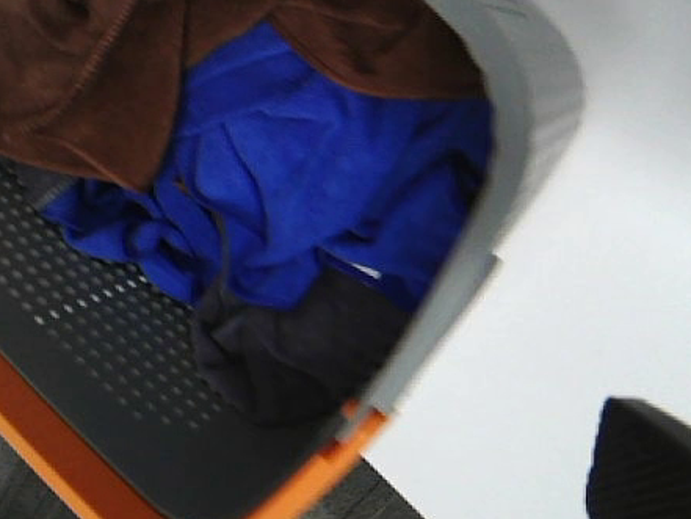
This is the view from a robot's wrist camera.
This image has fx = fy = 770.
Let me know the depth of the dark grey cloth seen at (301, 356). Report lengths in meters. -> 0.415 meters
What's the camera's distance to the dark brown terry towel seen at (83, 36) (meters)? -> 0.368 meters
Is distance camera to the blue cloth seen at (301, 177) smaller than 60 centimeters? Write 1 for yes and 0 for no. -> 1
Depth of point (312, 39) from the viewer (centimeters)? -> 37.6 centimeters
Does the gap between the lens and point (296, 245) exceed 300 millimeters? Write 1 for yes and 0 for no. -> 1
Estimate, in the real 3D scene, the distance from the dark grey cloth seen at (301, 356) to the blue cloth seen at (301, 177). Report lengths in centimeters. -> 9.8 centimeters
